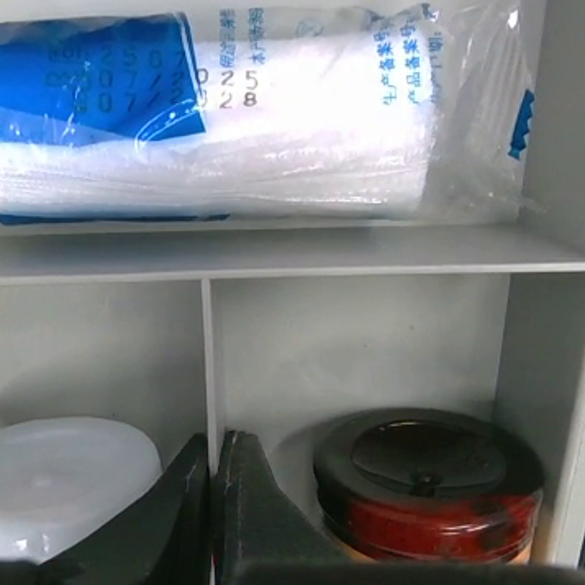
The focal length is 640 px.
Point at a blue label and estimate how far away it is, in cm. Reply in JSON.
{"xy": [79, 82], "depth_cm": 9.9}
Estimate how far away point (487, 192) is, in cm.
13.6
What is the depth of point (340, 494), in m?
0.121
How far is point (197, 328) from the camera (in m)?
0.148
